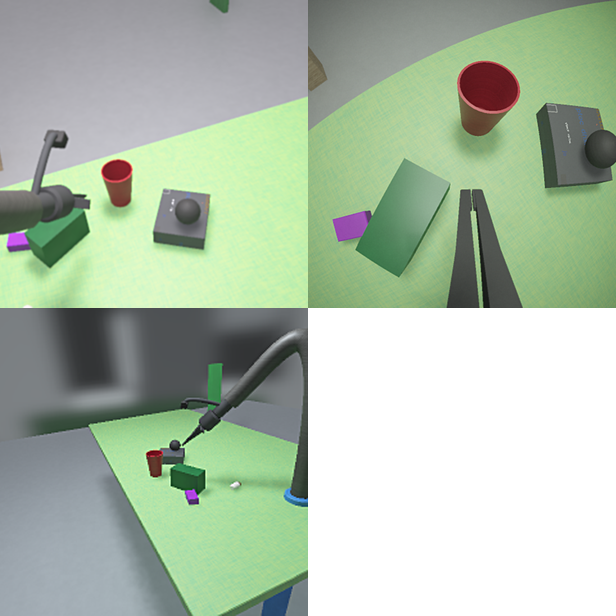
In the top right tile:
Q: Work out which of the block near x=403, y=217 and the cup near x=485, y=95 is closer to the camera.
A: block
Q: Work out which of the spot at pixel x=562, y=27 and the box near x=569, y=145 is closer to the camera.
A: box near x=569, y=145
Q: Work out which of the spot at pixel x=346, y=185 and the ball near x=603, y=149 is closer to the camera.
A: ball near x=603, y=149
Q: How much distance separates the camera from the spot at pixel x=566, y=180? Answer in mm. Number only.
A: 264
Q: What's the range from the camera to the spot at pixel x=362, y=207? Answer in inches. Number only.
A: 10.9
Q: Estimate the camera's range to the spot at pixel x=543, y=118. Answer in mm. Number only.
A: 308
